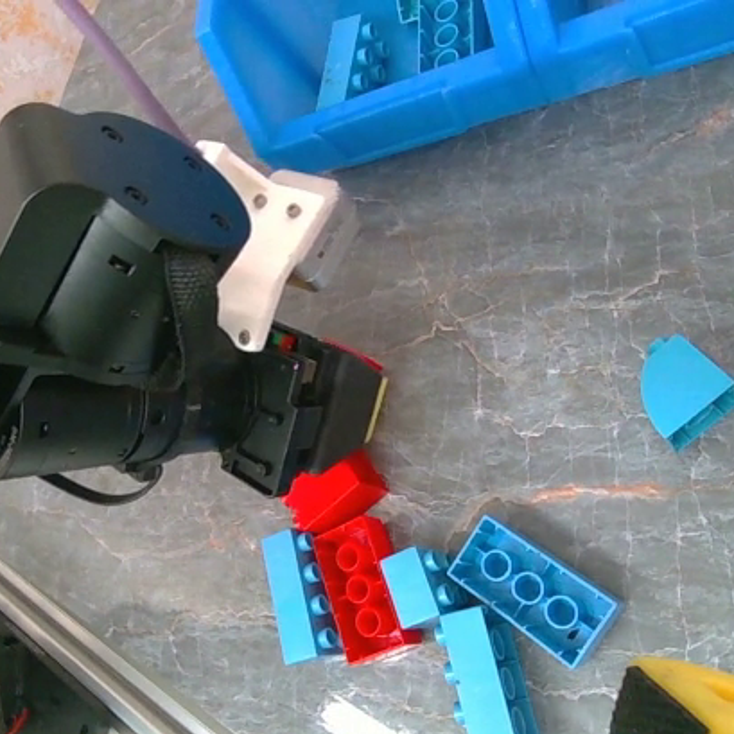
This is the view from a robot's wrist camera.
[request] Suppose something hits the light blue lego @ (688, 393) on the side opposite the blue brick @ (302, 609). Does the light blue lego @ (688, 393) move left or right in the image? Format: JSON
[reply] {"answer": "left"}
[request] Would at least one of these be false in the camera view: 'the light blue lego @ (688, 393) is left of the gripper', 'the gripper is right of the light blue lego @ (688, 393)'? Format: JSON
[reply] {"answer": "yes"}
